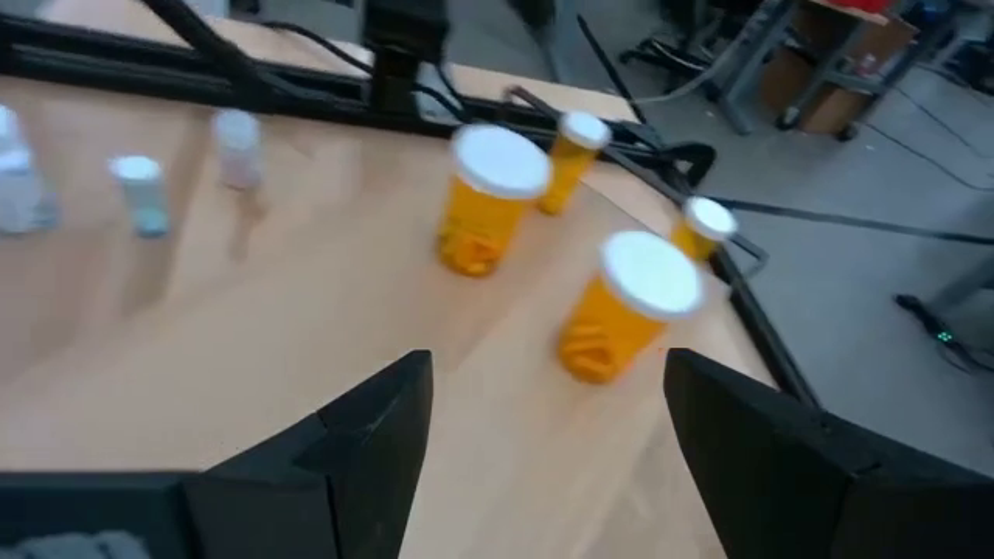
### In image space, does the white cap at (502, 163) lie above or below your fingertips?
Above.

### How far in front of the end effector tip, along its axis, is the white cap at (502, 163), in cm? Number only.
13.6

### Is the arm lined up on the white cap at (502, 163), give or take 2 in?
Yes.

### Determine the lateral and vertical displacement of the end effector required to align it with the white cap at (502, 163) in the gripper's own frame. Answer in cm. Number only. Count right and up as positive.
[-0.9, 2.6]

